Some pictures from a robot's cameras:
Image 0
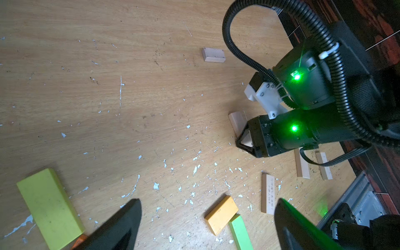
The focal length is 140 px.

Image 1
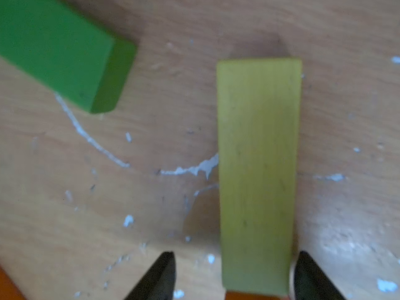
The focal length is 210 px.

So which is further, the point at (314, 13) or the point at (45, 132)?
point at (45, 132)
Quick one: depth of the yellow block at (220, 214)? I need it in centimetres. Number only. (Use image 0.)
24.9
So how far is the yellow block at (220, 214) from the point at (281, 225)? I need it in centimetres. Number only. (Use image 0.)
18.7
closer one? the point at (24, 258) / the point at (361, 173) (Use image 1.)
point at (361, 173)
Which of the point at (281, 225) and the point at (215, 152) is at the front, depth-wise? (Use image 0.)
point at (281, 225)
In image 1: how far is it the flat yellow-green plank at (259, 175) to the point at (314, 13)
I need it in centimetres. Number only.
5.7
